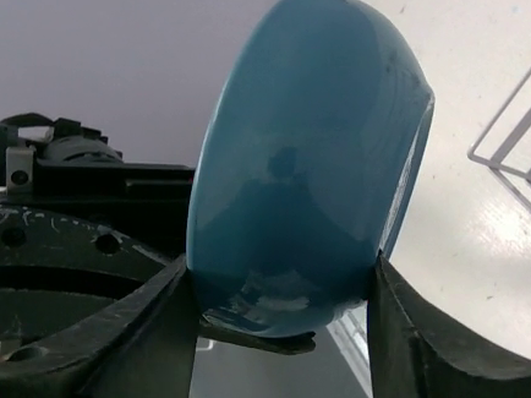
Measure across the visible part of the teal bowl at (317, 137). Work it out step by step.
True size ≈ 9.8 cm
Opposite edges: (257, 334), (357, 1)
Size in the image = √((357 − 257)² + (334 − 1)²) = 348 px
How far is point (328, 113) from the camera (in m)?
0.116
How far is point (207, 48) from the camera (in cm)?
83.8
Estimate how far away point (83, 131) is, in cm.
32.3
